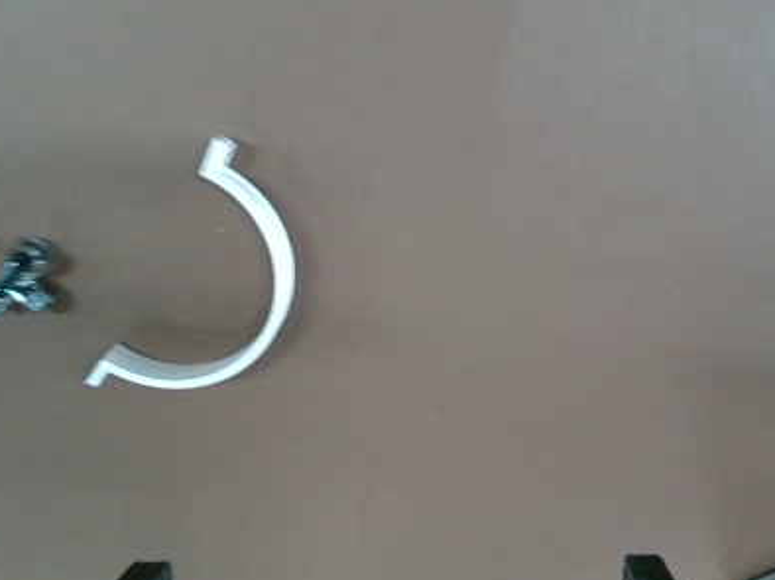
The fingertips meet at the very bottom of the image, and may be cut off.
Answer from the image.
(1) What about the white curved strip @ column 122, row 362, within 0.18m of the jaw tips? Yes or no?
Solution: no
